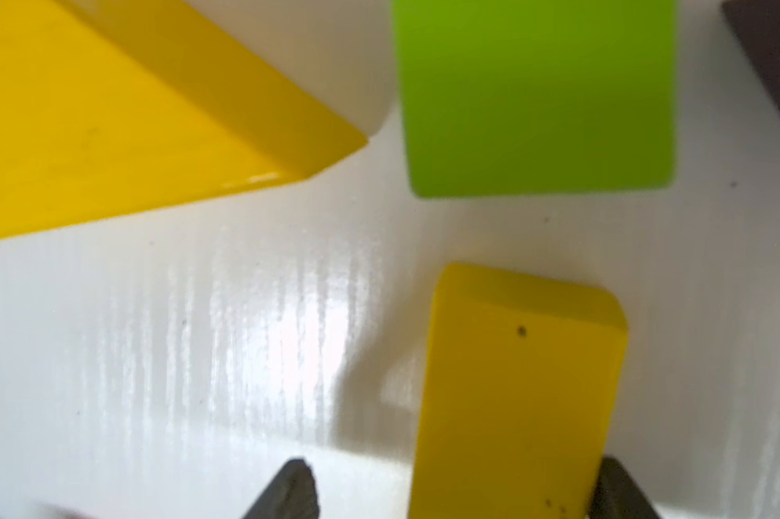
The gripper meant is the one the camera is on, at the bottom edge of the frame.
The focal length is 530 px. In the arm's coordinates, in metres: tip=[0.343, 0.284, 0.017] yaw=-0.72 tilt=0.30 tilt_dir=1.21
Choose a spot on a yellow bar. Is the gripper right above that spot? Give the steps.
Yellow bar: pixel (519, 376)
Going straight down, the gripper lands at: (447, 493)
Error right in the image ≈ 0.012 m
Error up in the image ≈ 0.027 m
Image right, in the arm's axes = (cos(yaw), sin(yaw)) = (cos(-0.72), sin(-0.72)) = (0.752, -0.659)
Image up, in the arm's axes = (-sin(yaw), cos(yaw)) = (0.659, 0.752)
Move = error right × image right + error up × image up = 0.012 × (0.752, -0.659) + 0.027 × (0.659, 0.752) = (0.027, 0.012) m
New position = tip + move = (0.343, 0.284) + (0.027, 0.012) = (0.370, 0.296) m
Distance to move = √(0.027² + 0.012²) = 0.030 m
Lined up (within 0.02 m)? 0.030 ≥ 0.02, so no
